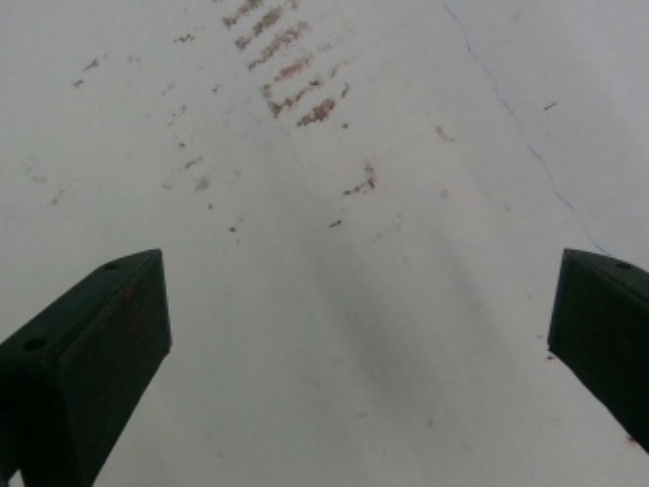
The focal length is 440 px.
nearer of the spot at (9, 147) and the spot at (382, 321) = the spot at (382, 321)
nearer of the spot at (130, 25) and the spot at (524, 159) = the spot at (524, 159)
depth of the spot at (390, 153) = 17 centimeters
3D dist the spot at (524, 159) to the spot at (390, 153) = 5 centimeters
